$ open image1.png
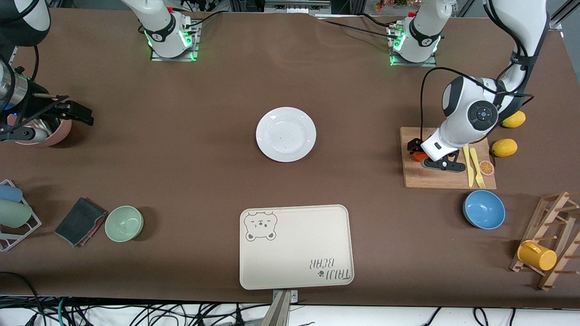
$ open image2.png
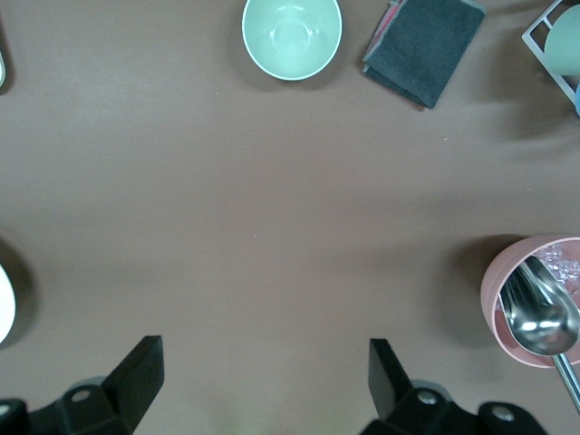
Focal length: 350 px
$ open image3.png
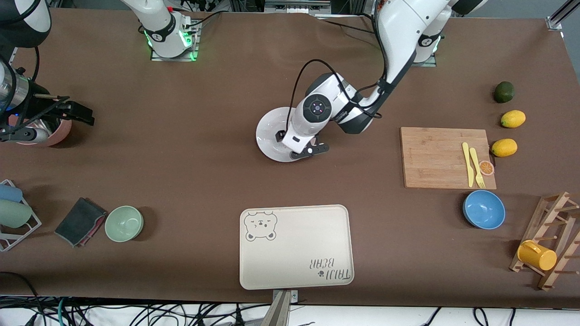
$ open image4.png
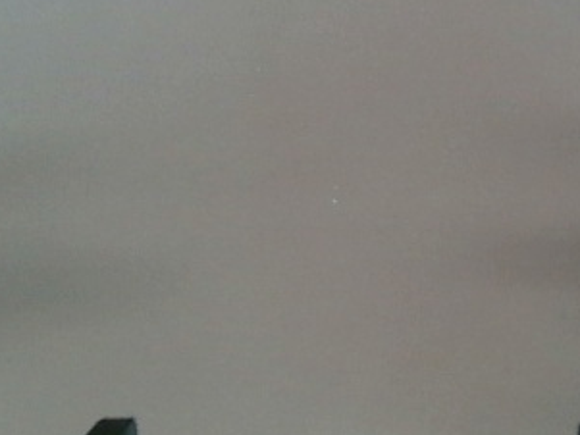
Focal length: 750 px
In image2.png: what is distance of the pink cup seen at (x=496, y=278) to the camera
Depth: 488 mm.
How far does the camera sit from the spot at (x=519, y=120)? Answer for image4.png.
Its depth is about 497 mm.
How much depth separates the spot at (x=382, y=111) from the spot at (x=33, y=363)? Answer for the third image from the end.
Roughly 83 mm farther from the camera.
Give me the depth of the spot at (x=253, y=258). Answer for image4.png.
Approximately 555 mm.
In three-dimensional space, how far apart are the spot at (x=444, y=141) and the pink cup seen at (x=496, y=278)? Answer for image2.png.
Best guess: 207 mm.
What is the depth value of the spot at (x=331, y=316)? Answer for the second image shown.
The depth is 568 mm.
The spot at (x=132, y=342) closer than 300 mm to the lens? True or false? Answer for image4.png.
False.
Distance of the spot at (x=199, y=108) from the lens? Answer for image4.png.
About 527 mm.
